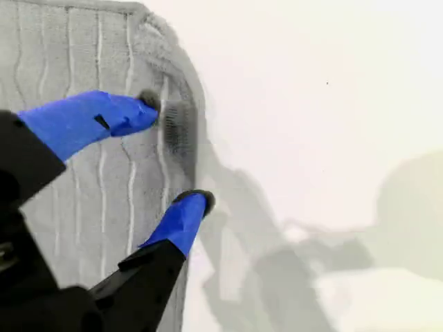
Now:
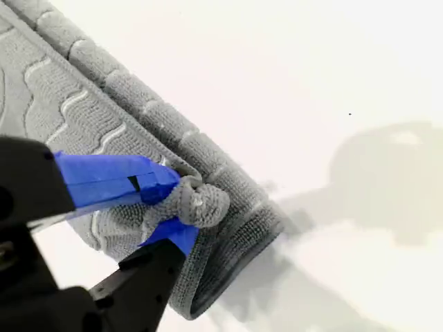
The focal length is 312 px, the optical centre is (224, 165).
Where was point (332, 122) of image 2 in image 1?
out of view
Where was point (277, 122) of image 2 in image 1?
out of view
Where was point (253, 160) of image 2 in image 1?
out of view
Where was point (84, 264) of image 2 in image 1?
out of view
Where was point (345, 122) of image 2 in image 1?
out of view
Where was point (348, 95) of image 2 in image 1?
out of view
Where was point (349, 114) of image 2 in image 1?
out of view
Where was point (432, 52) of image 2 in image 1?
out of view
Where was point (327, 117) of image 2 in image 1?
out of view
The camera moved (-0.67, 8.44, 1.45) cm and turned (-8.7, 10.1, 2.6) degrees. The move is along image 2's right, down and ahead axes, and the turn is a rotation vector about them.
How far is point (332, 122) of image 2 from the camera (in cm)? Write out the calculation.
Match in image 1: out of view, so can't triangulate
Depth by eye ≈ 14.7 cm
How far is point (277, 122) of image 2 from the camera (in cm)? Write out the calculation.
Match in image 1: out of view, so can't triangulate
Depth by eye ≈ 15.5 cm
